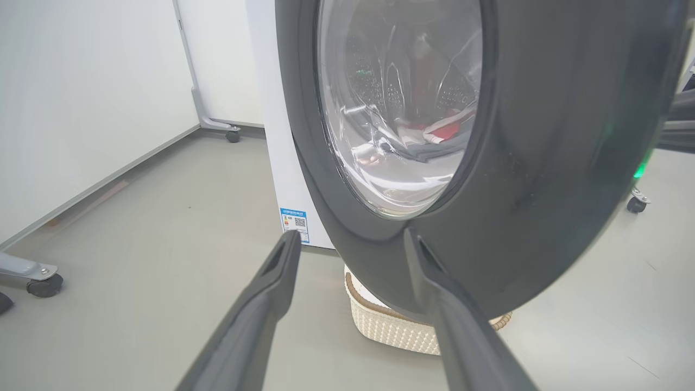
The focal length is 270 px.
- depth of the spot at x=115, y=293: 60 centimetres
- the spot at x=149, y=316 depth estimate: 56 centimetres
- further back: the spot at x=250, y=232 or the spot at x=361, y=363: the spot at x=250, y=232
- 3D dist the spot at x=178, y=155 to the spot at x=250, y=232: 67 centimetres
